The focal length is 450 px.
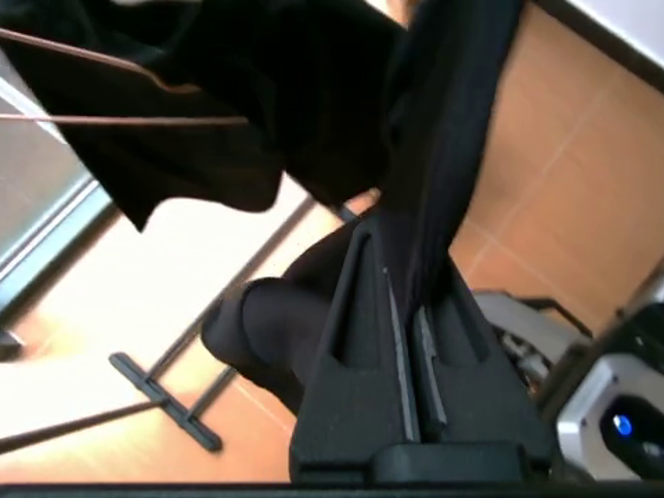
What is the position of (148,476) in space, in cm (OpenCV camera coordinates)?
(-50.3, 62.7, 125.3)

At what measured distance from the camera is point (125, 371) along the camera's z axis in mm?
1311

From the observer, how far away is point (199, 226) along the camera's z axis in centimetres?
142.6

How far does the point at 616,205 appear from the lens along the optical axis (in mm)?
1359

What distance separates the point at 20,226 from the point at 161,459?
2.472ft

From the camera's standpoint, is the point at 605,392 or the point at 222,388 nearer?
the point at 605,392

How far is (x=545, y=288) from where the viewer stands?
4.349 feet

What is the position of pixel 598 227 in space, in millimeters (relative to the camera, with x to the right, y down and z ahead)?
(837, -68, 1350)

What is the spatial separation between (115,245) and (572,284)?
1.411 m

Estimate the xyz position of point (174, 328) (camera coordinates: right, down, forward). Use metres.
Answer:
(-0.464, 0.236, 1.356)

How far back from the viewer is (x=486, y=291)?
1.116 meters

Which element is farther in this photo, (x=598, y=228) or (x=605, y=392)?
(x=598, y=228)

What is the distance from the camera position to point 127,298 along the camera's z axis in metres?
1.381

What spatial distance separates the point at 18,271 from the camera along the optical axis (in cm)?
133.8

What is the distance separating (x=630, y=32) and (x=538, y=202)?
2.015 ft

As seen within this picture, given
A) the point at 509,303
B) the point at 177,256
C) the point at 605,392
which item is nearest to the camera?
the point at 605,392

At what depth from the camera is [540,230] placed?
1.362 meters

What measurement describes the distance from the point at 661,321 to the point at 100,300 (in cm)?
139.8

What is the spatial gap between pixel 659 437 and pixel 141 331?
128.2 cm

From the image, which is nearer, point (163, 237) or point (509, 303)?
point (509, 303)

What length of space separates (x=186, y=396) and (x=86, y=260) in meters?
0.520

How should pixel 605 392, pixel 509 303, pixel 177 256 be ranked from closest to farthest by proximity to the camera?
1. pixel 605 392
2. pixel 509 303
3. pixel 177 256

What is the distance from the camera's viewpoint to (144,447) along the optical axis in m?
1.283
